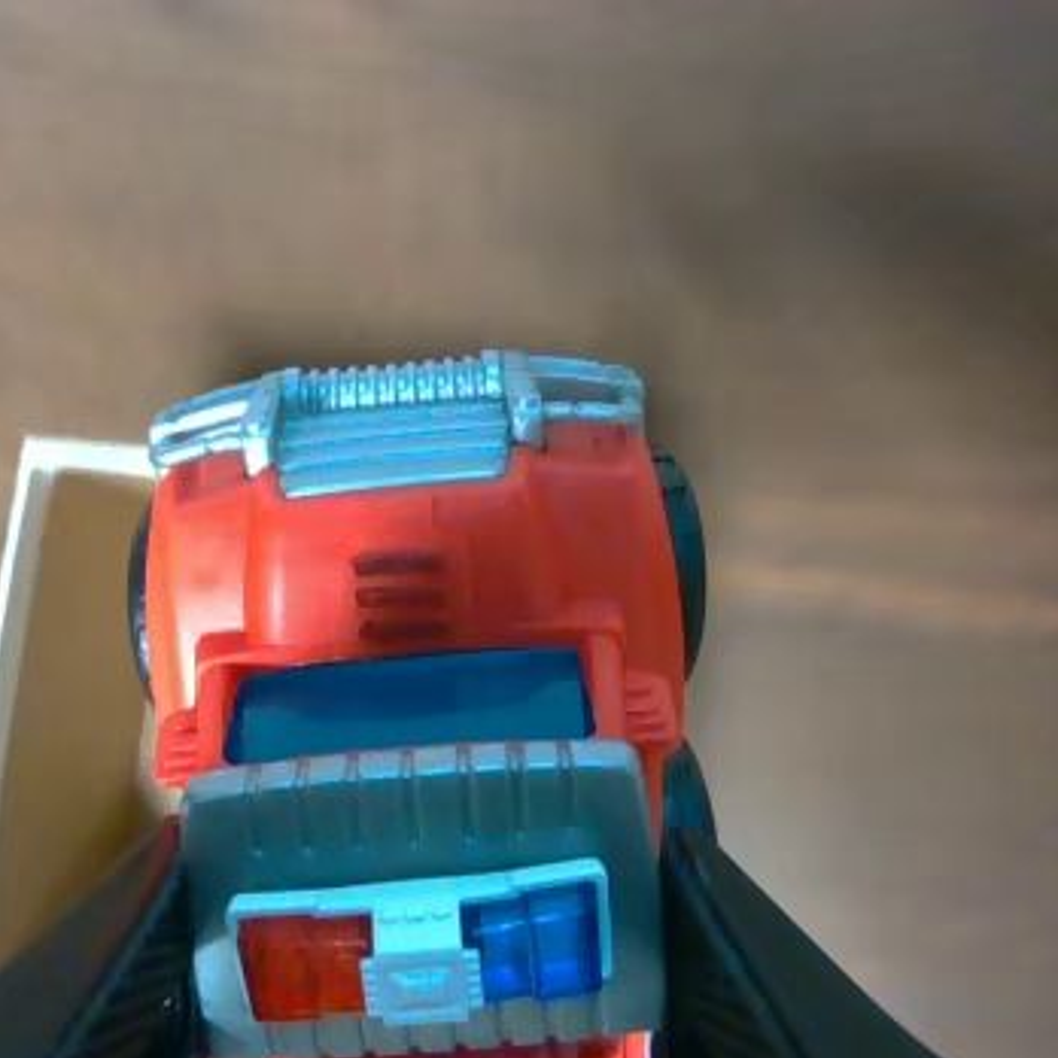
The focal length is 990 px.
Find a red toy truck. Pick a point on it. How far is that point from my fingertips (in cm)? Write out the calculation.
Where the fingertips would meet: at (420, 905), depth: about 9.5 cm
Red toy truck: at (405, 715), depth: about 8.7 cm
Ahead = object depth - fingertip depth = 8.7 - 9.5 = -0.8 cm
Right of the fingertips: about -0.1 cm
Down from the fingertips: about -2.0 cm
Straight-line distance = sqrt(ahead^2 + right^2 + down^2) = sqrt((-0.8)^2 + (-0.1)^2 + (-2.0)^2) = 2.2 cm
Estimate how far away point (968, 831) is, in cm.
32.5
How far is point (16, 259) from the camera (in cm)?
41.2
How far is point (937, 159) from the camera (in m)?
0.345
